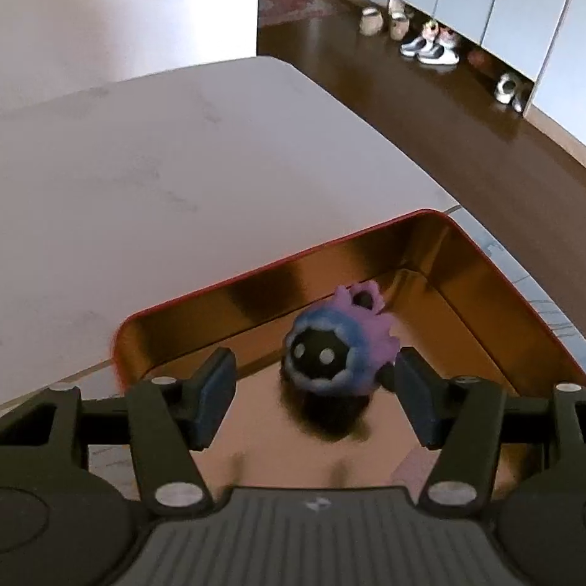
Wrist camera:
### Can you estimate how wide the purple figurine located at x=339, y=344 actually is, in centimetres?
About 4.9 centimetres.

